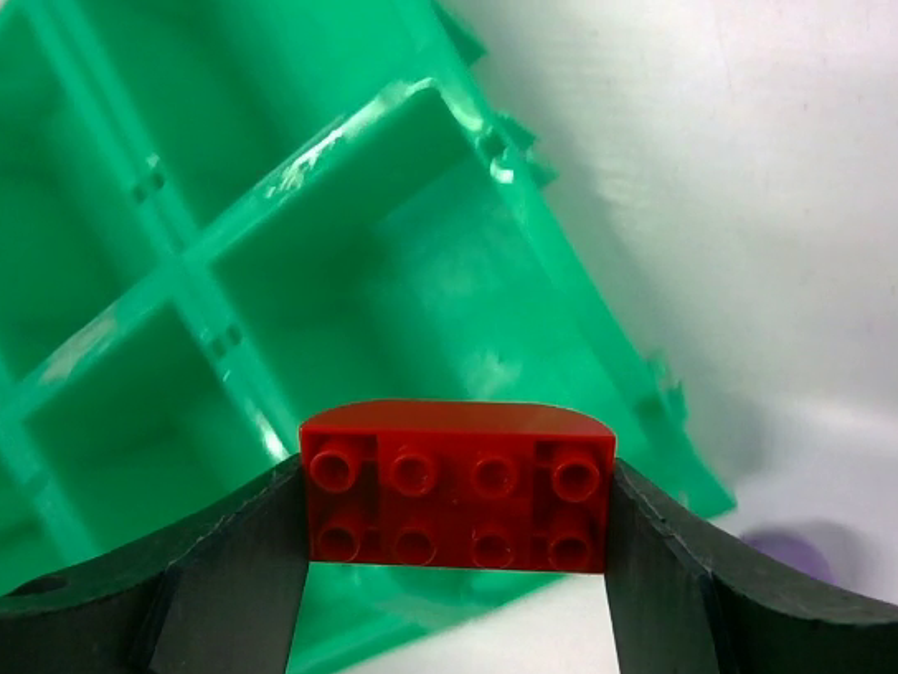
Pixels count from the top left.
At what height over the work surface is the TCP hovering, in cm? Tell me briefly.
The fingertips are 13.6 cm off the work surface.

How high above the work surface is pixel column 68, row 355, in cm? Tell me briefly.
Measured up from the work surface, pixel column 68, row 355 is at 8.5 cm.

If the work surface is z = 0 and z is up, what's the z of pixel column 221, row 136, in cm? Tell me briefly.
Relative to the work surface, the height of pixel column 221, row 136 is 3.8 cm.

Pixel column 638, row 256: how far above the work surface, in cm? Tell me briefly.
Measured up from the work surface, pixel column 638, row 256 is at 0.0 cm.

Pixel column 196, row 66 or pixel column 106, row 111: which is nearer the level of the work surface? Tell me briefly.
Of pixel column 196, row 66 and pixel column 106, row 111, pixel column 196, row 66 is lower.

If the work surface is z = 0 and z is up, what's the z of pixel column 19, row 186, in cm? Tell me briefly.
Pixel column 19, row 186 is 2.7 cm above the work surface.

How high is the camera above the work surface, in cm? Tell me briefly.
The lens's height over the work surface is 27.0 cm.

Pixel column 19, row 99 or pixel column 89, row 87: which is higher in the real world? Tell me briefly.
The one that's higher is pixel column 89, row 87.

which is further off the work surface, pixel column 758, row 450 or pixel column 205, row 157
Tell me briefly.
Of pixel column 758, row 450 and pixel column 205, row 157, pixel column 205, row 157 is higher.

